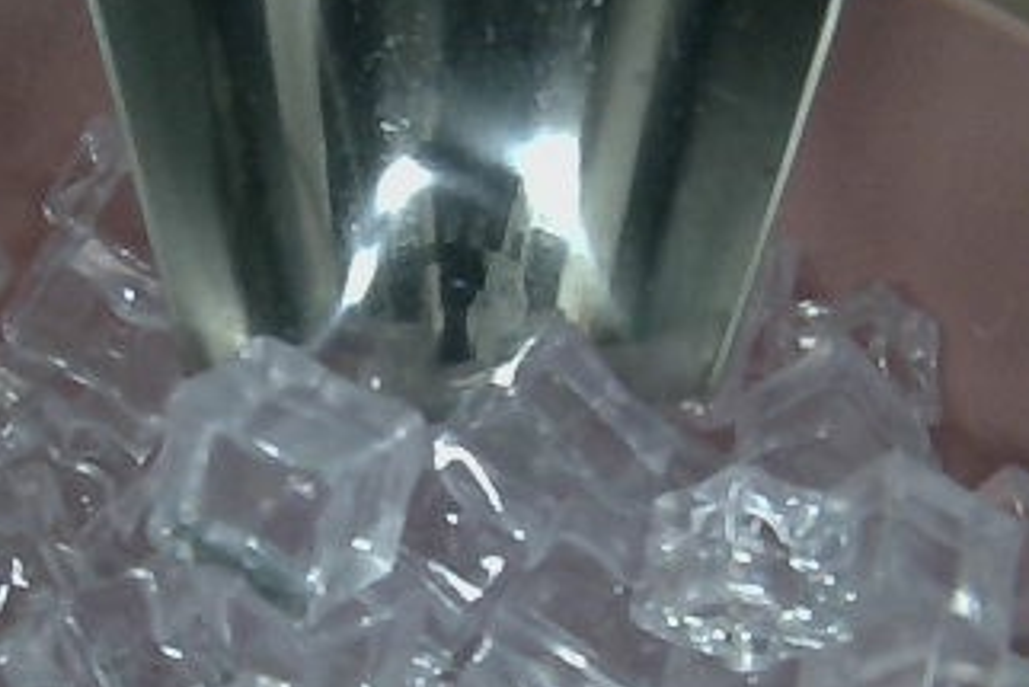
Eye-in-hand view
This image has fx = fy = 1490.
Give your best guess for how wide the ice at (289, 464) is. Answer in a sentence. In reality, the ice at (289, 464) is 0.031 metres wide.
